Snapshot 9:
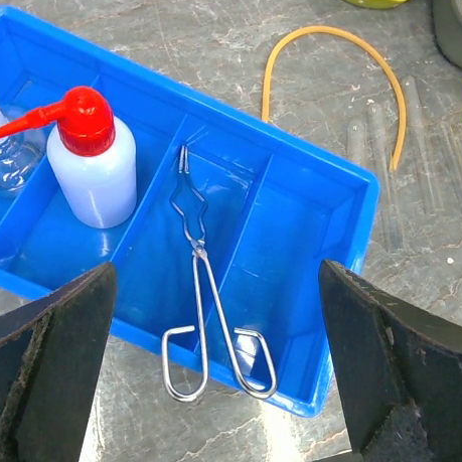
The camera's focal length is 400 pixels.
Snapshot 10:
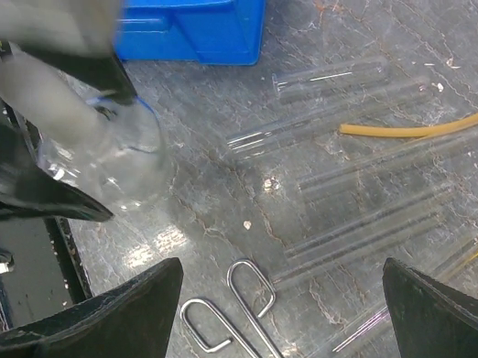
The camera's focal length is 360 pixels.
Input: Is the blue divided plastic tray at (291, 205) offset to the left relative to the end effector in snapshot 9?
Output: no
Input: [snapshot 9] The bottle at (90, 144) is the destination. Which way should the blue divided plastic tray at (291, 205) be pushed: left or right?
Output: left
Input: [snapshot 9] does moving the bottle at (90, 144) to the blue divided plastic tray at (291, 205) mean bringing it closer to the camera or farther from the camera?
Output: farther
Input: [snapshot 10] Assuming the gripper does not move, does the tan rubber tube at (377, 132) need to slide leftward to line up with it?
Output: yes
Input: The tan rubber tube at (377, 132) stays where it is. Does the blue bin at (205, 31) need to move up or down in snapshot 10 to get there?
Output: down
